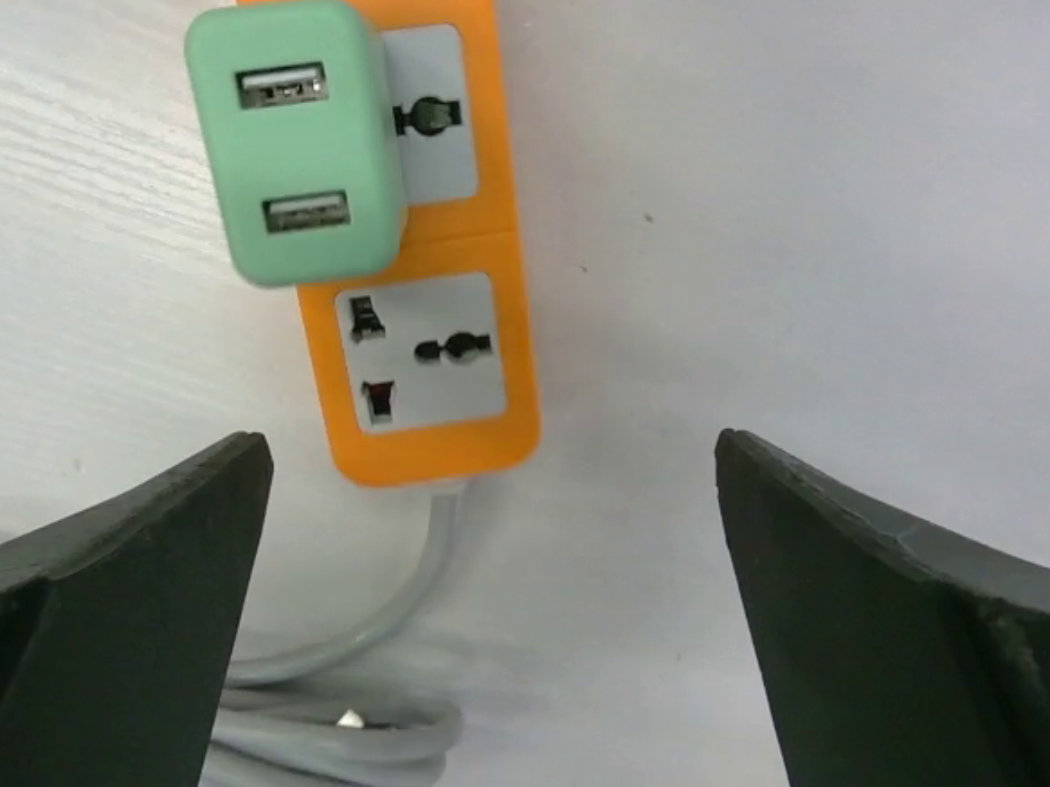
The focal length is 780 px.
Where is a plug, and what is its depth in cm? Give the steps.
Position in the image: (285, 58)
Edge pixels: (277, 3), (321, 282)
Size in the image = sqrt((321 - 277)**2 + (282 - 3)**2) = 282 px
Physical size ~ 3.9 cm
Depth = focal length * physical size / size in the image = 780 * 3.9 / 282 = 10.8 cm
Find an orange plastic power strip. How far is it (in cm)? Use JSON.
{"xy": [407, 461], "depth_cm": 17.8}
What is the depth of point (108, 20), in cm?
17.1
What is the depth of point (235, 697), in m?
0.23
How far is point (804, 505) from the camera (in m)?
0.11
